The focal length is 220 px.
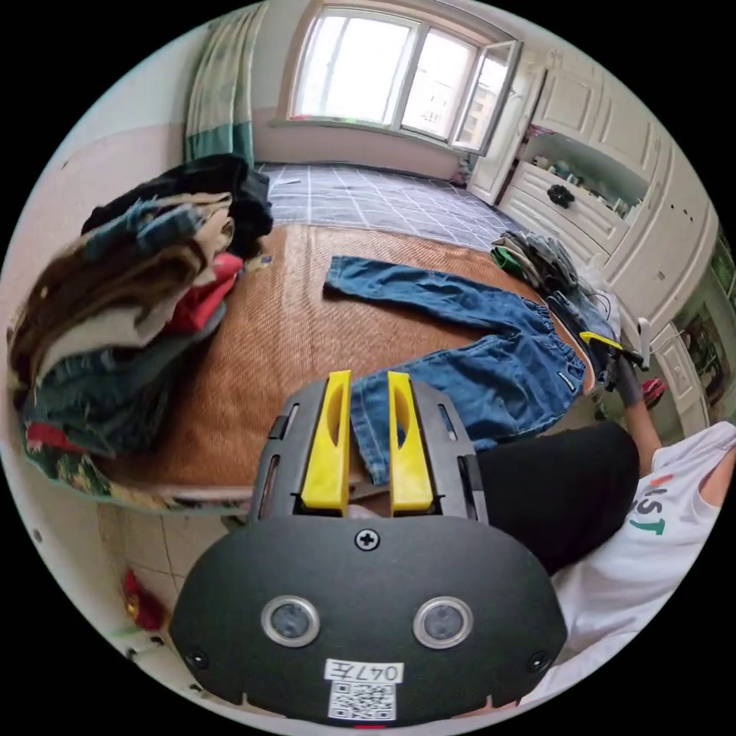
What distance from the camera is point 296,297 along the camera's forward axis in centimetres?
80.4

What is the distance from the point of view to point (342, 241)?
1137mm

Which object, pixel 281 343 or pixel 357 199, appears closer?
pixel 281 343

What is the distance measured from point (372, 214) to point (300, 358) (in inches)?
62.53

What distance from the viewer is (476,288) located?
1.140m

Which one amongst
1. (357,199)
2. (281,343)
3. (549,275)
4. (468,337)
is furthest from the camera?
(357,199)

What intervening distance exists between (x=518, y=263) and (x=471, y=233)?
0.725 metres

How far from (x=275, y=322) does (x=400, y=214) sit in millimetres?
1767

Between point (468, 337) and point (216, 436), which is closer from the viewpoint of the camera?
point (216, 436)

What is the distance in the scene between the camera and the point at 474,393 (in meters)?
0.733

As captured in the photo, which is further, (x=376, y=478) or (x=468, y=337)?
(x=468, y=337)

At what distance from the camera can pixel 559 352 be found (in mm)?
1030

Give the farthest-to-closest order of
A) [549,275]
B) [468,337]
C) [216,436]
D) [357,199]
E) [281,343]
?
[357,199]
[549,275]
[468,337]
[281,343]
[216,436]

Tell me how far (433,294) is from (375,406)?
0.682m

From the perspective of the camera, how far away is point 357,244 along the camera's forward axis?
1155 millimetres

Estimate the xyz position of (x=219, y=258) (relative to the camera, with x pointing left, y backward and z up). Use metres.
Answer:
(0.460, -0.510, 0.354)

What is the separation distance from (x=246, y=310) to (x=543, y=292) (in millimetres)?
2149

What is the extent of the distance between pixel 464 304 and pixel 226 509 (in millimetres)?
1276

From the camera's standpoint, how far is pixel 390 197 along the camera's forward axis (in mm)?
2014

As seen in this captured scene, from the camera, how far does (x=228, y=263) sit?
0.553 m

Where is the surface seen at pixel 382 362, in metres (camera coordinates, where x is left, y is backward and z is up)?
(-0.042, -0.731, 0.042)

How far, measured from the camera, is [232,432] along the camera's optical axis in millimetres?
501

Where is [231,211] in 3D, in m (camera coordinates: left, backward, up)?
(0.557, -0.614, 0.660)
